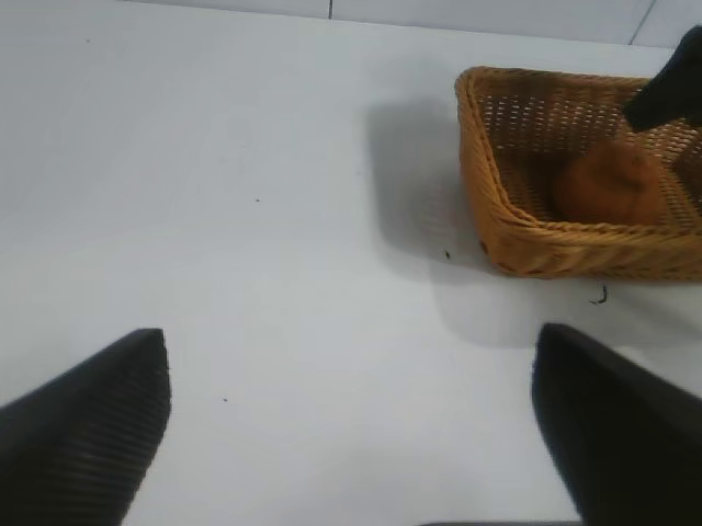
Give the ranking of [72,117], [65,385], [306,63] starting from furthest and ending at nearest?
[306,63] → [72,117] → [65,385]

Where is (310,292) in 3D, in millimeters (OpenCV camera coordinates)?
(-36, 34, 440)

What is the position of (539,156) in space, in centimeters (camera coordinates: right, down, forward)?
(17.9, -9.1, 54.8)

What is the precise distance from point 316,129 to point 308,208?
4.12 inches

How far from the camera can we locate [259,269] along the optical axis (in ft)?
1.470

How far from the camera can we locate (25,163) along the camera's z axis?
0.486m

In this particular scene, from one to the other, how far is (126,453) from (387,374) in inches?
12.45

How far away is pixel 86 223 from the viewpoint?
45.5 centimetres

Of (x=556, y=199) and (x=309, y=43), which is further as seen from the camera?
(x=309, y=43)

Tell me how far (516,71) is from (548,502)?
1.147 ft

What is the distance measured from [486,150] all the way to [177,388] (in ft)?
0.938

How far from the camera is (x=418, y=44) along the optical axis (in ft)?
2.196

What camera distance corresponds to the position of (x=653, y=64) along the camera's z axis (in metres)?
0.711

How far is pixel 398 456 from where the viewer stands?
37.3cm

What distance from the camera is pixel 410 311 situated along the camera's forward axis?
44.1 cm

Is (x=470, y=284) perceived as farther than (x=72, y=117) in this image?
No

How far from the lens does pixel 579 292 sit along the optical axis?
1.542 ft

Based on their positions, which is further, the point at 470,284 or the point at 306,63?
the point at 306,63

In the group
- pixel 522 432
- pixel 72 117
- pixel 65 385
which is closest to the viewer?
pixel 65 385

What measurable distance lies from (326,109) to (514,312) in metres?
0.283

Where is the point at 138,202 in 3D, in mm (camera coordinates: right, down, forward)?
(-184, -40, 474)

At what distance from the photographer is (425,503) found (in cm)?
35.8

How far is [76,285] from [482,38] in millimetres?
541
